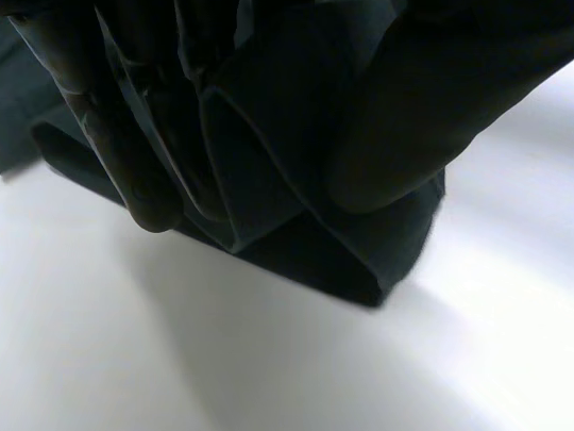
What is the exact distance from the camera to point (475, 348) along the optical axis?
21.4cm

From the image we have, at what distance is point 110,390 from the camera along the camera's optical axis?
0.204 meters

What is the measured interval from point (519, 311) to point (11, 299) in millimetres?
282

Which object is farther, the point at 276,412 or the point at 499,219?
the point at 499,219

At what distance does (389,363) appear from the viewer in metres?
0.210

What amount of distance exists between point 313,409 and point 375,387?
32mm

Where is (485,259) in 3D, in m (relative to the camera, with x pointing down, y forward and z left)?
(0.025, 0.240, -0.112)

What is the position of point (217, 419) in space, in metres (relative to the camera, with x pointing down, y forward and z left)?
(0.098, 0.197, 0.034)

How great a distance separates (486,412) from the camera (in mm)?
198

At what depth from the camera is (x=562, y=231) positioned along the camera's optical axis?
9.82 inches

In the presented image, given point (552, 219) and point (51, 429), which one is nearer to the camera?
point (51, 429)

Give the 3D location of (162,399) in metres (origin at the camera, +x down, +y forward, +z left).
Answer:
(0.091, 0.202, 0.062)

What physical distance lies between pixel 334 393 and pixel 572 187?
19.6cm

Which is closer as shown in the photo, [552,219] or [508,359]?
[508,359]

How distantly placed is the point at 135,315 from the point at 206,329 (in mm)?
41

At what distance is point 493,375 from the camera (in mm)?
207

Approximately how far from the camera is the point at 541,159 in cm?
27.8

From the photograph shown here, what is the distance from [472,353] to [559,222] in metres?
0.102

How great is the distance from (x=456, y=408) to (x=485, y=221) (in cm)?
10.9

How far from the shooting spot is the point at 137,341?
217 mm

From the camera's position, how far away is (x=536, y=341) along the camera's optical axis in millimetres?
216
